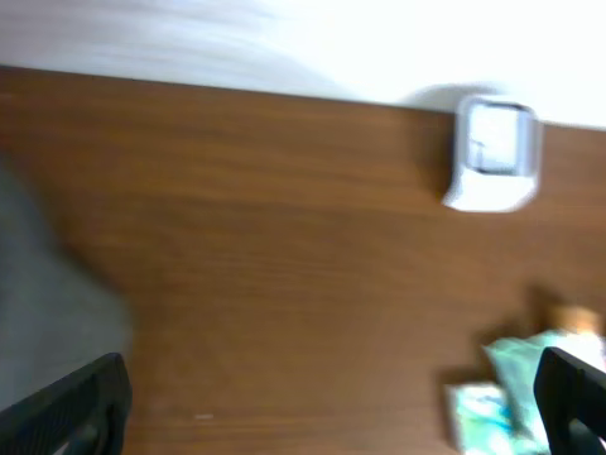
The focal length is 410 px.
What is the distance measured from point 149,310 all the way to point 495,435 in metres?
0.39

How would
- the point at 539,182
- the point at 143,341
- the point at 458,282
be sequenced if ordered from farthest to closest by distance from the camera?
the point at 539,182 → the point at 458,282 → the point at 143,341

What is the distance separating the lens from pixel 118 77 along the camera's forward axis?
531 millimetres

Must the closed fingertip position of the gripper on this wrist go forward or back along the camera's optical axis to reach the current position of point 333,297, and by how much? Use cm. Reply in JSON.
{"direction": "forward", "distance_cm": 38.1}

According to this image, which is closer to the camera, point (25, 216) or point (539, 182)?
point (25, 216)

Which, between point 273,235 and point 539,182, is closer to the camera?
point 273,235

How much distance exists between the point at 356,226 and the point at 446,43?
0.23 metres

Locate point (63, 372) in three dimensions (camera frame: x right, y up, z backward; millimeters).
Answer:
(-243, -148, -436)

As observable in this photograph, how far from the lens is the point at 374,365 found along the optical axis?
459 millimetres

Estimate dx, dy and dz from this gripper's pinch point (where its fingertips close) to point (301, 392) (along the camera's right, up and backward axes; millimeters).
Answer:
(-8, -145, -352)

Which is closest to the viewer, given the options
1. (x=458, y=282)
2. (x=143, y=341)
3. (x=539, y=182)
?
(x=143, y=341)

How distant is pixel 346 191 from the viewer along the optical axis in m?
0.51

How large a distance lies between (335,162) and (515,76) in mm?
252

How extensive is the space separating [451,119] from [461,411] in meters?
0.37

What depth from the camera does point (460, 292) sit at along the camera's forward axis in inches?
19.19

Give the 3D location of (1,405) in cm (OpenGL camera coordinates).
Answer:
(-29.6, -17.5, -42.6)

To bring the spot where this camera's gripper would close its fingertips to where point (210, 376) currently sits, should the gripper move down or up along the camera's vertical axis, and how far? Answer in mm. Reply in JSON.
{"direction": "down", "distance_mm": 125}

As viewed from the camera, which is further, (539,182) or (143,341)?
(539,182)

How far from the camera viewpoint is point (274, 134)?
0.53 m

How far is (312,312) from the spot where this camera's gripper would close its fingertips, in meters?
0.38

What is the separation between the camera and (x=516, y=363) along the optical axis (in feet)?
1.40

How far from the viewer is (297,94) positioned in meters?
0.55

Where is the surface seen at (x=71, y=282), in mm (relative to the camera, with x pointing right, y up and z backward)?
(-249, -59, -461)

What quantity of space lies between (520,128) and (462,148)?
0.247ft

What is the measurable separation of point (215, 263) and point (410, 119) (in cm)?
31.6

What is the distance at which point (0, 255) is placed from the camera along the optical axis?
0.46 metres

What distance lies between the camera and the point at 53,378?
1.423ft
